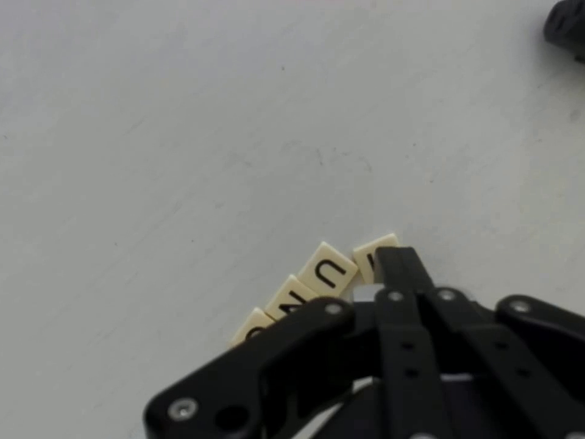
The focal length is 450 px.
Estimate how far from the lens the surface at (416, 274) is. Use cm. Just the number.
14.2
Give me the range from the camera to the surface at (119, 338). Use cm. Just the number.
18.9
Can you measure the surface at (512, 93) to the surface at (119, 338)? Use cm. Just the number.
19.0
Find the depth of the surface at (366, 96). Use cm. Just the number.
17.8
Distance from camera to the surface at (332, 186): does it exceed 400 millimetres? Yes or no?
No.
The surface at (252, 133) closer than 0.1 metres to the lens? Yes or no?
No.
